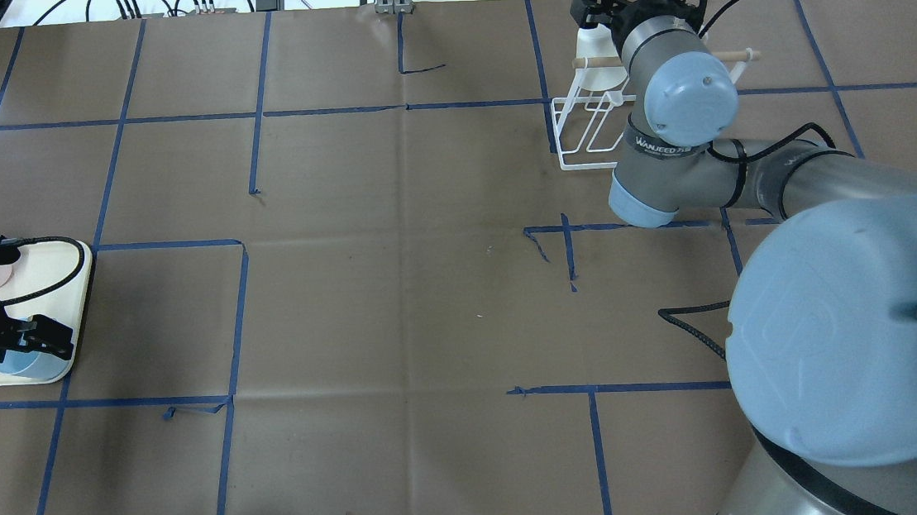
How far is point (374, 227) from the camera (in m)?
0.892
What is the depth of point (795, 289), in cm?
27.7
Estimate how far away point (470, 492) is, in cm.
73.0
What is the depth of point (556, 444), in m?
0.750
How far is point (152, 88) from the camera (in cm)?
103.4
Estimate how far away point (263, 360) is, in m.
0.818
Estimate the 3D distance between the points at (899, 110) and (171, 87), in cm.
122.1
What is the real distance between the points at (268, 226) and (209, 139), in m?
0.204
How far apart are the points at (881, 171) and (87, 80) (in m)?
1.135
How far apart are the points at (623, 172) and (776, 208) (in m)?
0.343
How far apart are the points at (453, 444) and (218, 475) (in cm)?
31.0
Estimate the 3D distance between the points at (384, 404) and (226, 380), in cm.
22.3
